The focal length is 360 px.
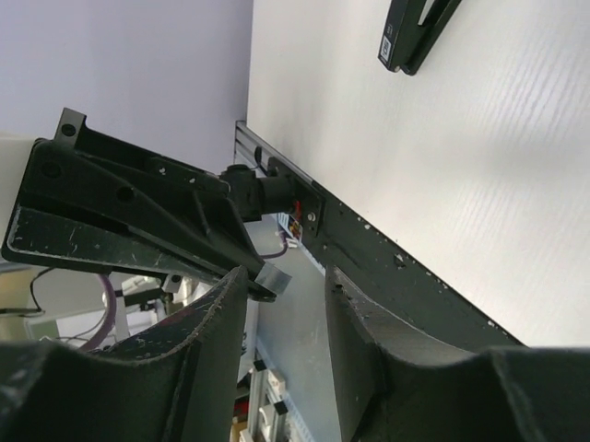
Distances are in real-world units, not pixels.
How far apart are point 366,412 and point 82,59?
795 millimetres

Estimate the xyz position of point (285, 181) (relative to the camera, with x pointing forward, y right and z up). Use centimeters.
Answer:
(60.1, -1.6, 7.0)

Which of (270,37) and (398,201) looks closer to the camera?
(398,201)

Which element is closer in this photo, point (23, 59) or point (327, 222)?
point (327, 222)

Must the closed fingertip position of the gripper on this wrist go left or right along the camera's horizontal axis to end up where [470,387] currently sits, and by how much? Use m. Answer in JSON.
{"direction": "right", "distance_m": 0.022}

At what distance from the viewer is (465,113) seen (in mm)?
318

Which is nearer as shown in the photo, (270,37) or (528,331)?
(528,331)

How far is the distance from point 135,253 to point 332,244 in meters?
0.39

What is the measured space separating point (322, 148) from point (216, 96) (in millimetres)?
383

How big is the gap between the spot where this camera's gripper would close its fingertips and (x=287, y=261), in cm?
54.3

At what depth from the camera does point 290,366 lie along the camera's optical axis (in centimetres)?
73.4

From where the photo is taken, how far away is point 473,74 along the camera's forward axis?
1.004ft

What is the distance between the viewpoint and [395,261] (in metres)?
0.42

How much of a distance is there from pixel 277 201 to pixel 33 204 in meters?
0.44

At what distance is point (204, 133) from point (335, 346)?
790mm

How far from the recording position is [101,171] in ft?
0.54

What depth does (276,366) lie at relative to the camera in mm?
809

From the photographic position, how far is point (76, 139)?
17.7 cm

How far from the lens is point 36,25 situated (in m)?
0.61

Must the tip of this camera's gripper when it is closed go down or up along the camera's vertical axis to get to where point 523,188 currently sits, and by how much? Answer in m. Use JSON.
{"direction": "up", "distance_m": 0.048}

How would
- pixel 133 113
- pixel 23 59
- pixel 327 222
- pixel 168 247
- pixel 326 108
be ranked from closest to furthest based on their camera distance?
pixel 168 247, pixel 326 108, pixel 327 222, pixel 23 59, pixel 133 113

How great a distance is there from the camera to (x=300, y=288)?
650mm

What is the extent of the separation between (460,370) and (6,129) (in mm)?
855

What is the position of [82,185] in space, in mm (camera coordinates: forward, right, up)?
(162, -96, 17)

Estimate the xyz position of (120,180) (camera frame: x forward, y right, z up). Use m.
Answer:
(0.166, -0.080, 0.020)

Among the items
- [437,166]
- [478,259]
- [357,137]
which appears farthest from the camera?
[357,137]

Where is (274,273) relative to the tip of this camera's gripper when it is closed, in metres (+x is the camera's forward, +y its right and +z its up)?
(0.011, -0.005, -0.002)
